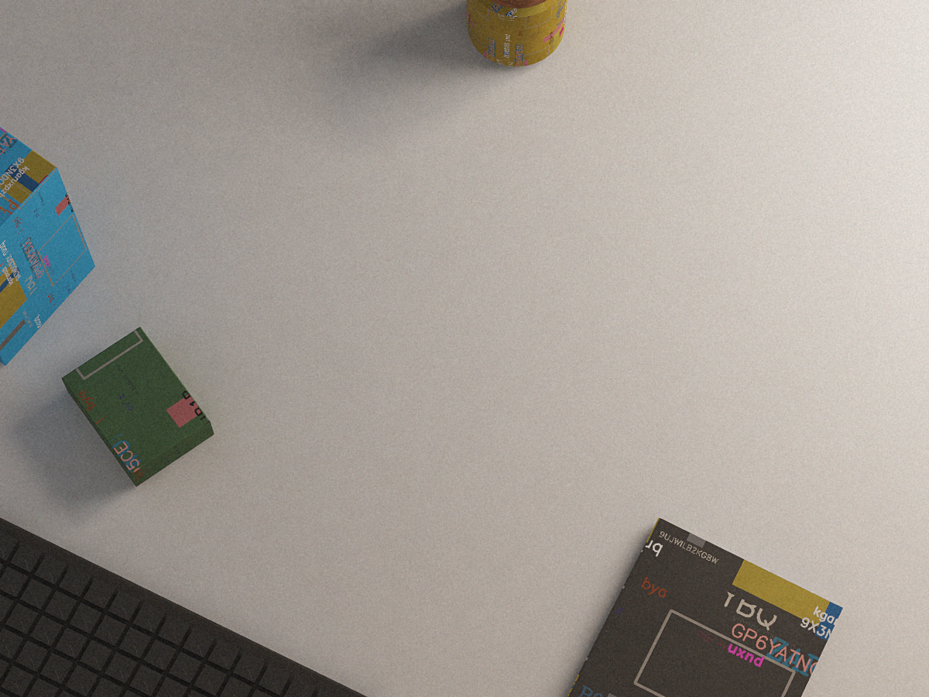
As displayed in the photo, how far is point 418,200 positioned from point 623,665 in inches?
14.81

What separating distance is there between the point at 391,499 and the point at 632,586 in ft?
0.581

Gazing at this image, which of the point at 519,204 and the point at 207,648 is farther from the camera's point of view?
the point at 519,204

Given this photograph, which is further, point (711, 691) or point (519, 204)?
point (519, 204)

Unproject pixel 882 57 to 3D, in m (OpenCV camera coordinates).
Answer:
(0.314, -0.218, 1.637)

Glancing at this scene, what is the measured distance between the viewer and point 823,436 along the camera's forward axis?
1524mm

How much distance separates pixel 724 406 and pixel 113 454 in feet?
1.404

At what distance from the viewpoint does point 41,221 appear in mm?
1455

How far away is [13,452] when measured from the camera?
1.520 m

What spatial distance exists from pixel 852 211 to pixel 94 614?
2.010 feet

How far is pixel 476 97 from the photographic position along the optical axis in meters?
1.625

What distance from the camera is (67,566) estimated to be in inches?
58.07

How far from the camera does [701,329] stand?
5.100 ft

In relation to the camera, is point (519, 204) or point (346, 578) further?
point (519, 204)

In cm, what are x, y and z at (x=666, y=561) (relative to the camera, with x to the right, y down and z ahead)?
(13.7, 14.4, 147.8)

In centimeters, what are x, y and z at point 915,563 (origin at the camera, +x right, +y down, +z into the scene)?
(30.8, 14.7, 149.0)

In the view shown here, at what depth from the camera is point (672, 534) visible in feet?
4.871

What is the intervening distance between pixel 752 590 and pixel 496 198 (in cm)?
34.4

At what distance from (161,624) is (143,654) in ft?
0.075

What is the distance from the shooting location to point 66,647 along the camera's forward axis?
4.760 ft

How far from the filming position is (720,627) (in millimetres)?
1460
